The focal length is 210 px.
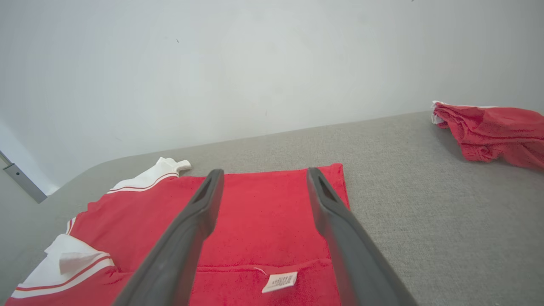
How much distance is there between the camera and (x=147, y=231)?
282 millimetres

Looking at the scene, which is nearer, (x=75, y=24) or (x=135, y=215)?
(x=135, y=215)

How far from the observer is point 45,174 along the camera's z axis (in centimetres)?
97.4

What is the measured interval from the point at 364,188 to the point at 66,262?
37.0 cm

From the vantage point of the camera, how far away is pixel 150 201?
13.02 inches

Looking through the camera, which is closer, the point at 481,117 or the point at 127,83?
the point at 481,117

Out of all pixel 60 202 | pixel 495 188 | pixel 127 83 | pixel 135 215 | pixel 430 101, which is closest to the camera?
pixel 495 188

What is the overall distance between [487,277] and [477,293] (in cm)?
1.7

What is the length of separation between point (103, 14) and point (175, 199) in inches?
23.52

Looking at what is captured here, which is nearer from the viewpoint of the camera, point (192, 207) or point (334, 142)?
point (192, 207)

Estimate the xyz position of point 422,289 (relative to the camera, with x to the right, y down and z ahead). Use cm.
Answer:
(12.2, 9.8, 16.4)

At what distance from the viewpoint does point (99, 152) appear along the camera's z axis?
0.816 metres

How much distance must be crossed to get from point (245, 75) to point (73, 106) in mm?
657

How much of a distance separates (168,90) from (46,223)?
1.443 ft

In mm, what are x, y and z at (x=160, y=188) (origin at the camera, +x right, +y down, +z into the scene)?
(-187, 32, 344)

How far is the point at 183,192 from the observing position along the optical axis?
1.082 ft

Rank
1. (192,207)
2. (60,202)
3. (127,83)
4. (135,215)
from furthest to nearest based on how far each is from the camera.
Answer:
1. (127,83)
2. (60,202)
3. (135,215)
4. (192,207)

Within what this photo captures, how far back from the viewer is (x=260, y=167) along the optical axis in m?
0.352

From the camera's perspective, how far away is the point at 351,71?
522mm

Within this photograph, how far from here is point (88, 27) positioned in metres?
0.560

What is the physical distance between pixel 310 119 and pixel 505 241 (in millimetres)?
489

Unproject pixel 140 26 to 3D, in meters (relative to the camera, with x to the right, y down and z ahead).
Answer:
(-0.354, -0.380, 0.541)

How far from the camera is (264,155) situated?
38.8 cm
